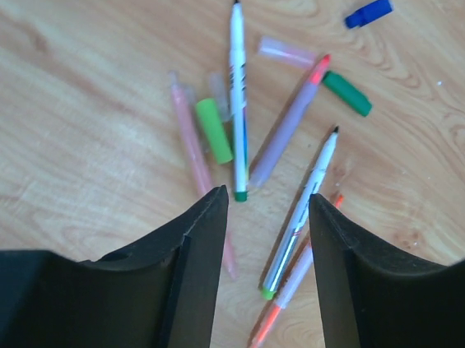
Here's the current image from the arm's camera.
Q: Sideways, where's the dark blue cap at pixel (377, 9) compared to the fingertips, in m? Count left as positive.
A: -0.074
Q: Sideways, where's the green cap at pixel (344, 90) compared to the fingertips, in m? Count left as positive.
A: -0.052
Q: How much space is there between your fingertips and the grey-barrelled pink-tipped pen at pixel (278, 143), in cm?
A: 7.7
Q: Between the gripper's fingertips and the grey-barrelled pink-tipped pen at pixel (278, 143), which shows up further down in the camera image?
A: the gripper's fingertips
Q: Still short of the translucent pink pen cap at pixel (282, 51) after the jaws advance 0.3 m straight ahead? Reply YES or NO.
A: NO
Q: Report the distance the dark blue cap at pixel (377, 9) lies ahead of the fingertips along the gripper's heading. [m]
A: 0.144
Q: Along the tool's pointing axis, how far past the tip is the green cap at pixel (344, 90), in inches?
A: 4.0
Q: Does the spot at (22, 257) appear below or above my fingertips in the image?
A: below
